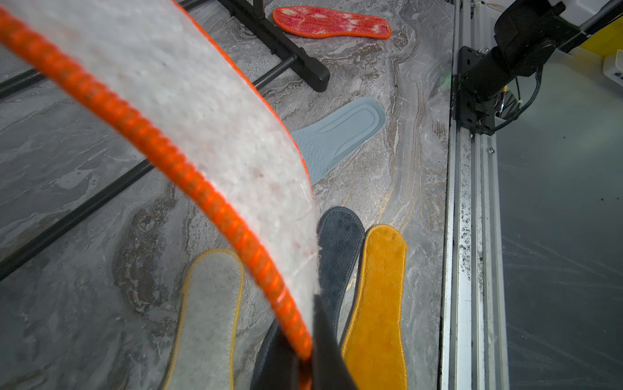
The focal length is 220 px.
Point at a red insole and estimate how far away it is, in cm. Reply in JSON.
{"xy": [310, 22], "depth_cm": 40.6}
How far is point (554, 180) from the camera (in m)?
0.392
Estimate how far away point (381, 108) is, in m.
0.375
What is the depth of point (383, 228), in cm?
30.1
